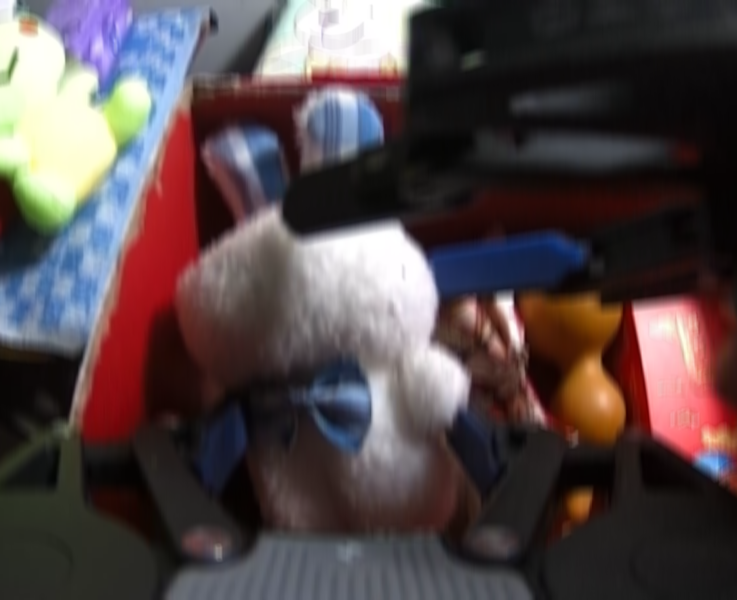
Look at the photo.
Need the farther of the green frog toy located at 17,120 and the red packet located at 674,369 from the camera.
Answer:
the green frog toy
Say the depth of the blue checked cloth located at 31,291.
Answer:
roughly 28.6 centimeters
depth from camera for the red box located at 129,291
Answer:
roughly 13.3 centimeters
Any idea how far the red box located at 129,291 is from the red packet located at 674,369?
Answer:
roughly 22.9 centimeters
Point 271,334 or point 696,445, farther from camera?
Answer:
point 696,445
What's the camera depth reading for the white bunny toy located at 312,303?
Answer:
roughly 12.3 centimeters
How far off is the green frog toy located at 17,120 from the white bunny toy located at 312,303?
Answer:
roughly 28.6 centimeters
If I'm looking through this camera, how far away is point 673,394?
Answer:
roughly 19.2 centimeters
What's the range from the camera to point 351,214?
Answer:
roughly 10.5 centimeters
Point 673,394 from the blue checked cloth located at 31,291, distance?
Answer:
roughly 39.4 centimeters
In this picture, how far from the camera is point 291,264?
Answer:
roughly 12.3 centimeters
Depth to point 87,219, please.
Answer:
roughly 31.3 centimeters
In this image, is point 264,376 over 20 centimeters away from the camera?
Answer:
no
